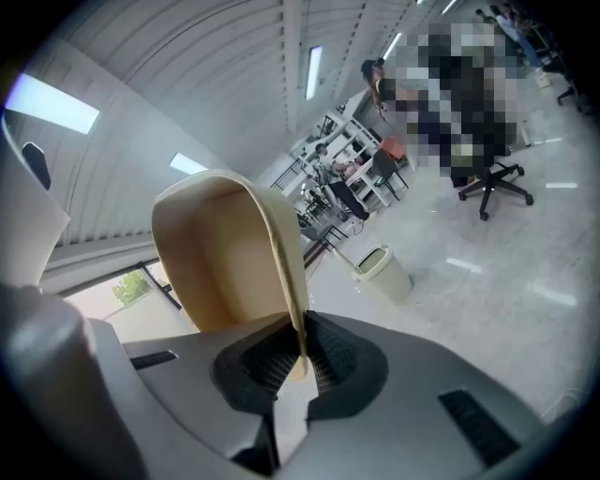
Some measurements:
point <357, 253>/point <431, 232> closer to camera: Point <431, 232>.
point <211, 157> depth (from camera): 6.1 ft.
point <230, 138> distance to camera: 6.7 ft.
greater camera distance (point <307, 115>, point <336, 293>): Point <307, 115>.
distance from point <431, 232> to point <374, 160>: 4.1 ft.
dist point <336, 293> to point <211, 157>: 8.9 ft.
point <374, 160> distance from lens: 5.5 ft.
